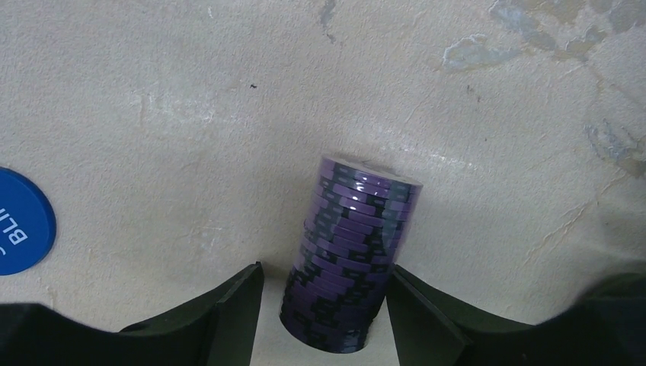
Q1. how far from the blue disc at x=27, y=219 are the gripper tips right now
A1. ~13.0cm

